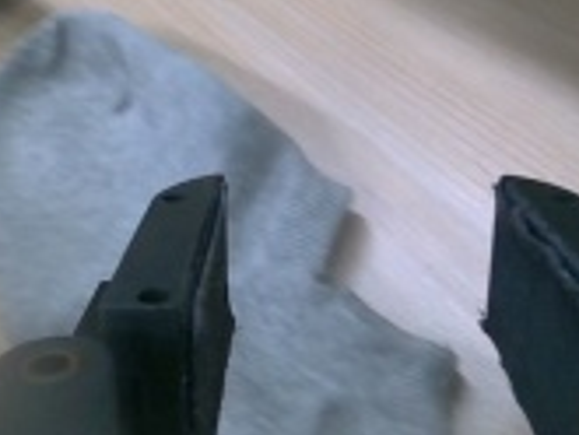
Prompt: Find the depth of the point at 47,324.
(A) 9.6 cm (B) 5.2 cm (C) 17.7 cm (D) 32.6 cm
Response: C

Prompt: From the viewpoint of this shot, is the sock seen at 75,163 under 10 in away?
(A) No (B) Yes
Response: B

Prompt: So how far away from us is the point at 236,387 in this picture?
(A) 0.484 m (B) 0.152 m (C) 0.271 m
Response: B

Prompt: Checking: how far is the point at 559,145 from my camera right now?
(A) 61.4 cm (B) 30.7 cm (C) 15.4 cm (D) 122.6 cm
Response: C

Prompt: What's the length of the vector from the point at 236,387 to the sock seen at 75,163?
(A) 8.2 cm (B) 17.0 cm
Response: A

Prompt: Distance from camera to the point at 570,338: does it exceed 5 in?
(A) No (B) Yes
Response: A

